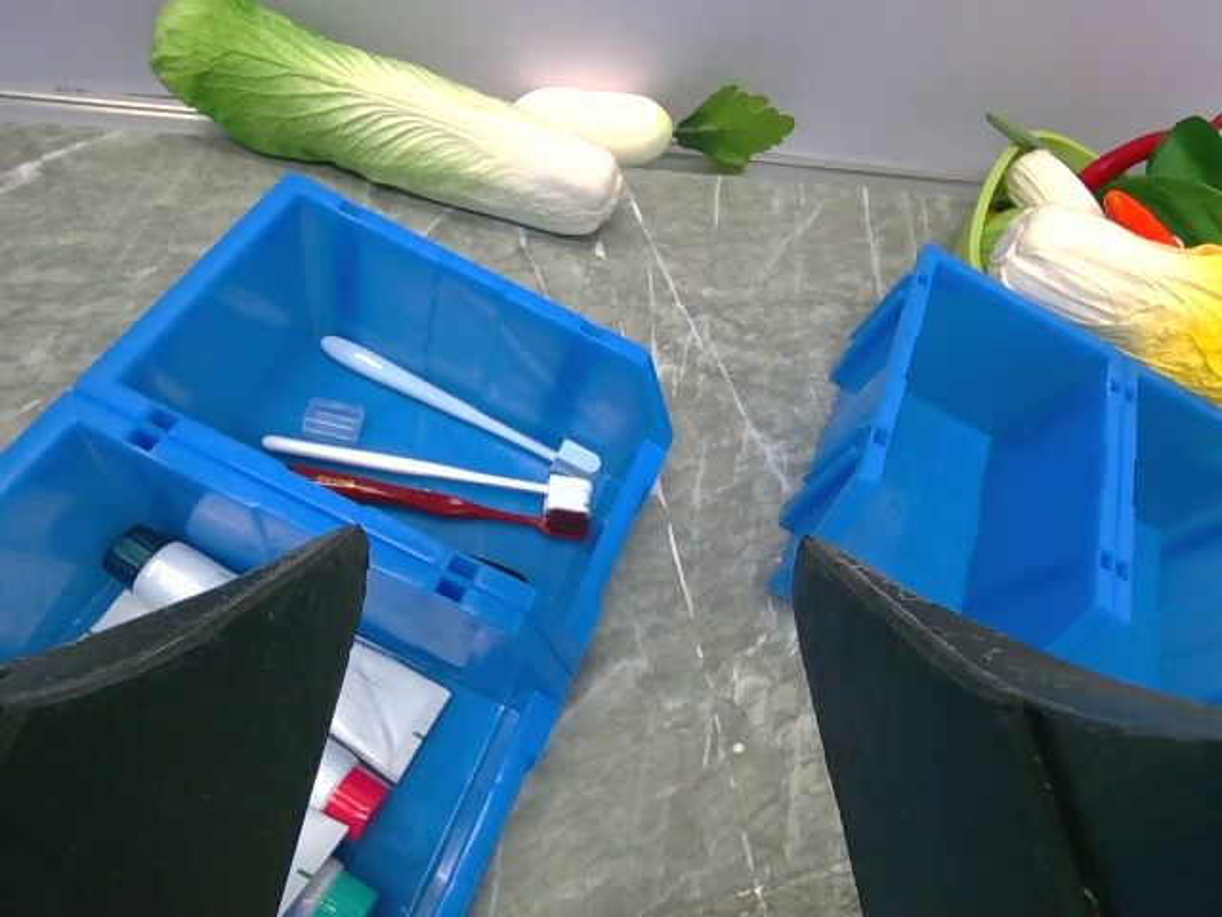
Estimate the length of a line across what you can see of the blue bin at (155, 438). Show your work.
Actual size ~ 24.0 cm
Opposite edges: (57, 403), (577, 665)
Size in the image = sqrt((577 - 57)**2 + (665 - 403)**2) = 582 px
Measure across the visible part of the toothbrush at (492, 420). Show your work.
Actual size ~ 18.3 cm
Opposite edges: (322, 338), (596, 470)
Size in the image = sqrt((596 - 322)**2 + (470 - 338)**2) = 304 px
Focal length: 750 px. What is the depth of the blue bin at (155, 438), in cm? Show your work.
Distance = focal length * actual size / size in the image = 750 * 24.0 / 582 = 30.9 cm
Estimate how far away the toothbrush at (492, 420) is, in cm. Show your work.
Distance = focal length * actual size / size in the image = 750 * 18.3 / 304 = 45.1 cm
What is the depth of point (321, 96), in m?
0.47
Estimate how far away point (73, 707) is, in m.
0.07
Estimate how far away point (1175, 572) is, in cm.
54.5
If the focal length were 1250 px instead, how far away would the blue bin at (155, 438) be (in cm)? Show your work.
Distance = focal length * actual size / size in the image = 1250 * 24.0 / 582 = 51.5 cm
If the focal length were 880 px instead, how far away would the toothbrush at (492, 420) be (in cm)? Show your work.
Distance = focal length * actual size / size in the image = 880 * 18.3 / 304 = 53.0 cm
